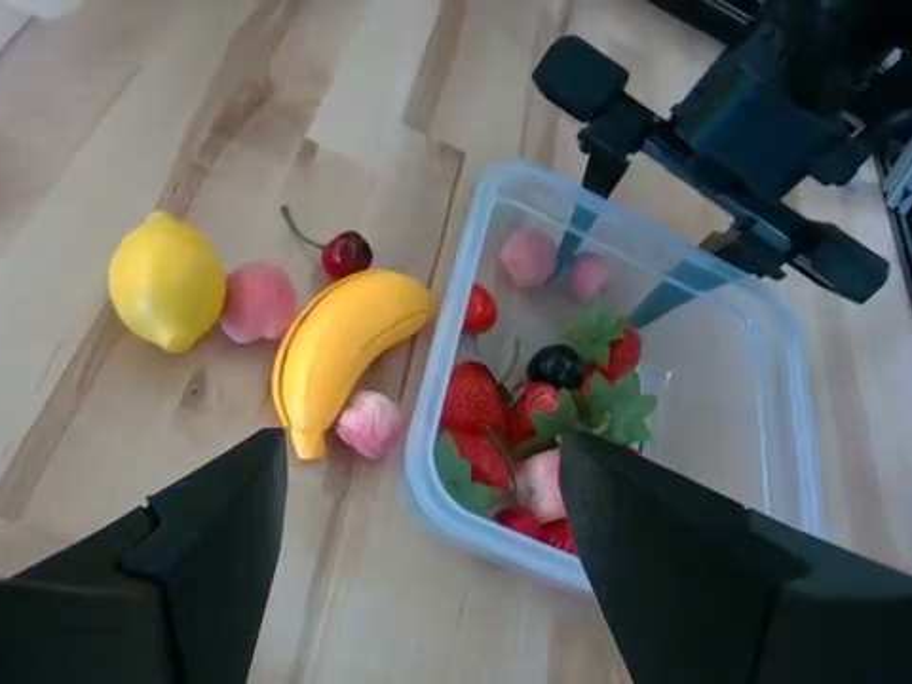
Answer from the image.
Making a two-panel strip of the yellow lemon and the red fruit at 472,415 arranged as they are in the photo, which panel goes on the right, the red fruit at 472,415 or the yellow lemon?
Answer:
the red fruit
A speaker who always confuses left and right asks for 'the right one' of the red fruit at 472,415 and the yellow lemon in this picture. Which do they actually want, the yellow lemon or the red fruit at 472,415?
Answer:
the yellow lemon
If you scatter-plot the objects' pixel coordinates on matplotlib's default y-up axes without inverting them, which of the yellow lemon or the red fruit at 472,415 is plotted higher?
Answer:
the red fruit
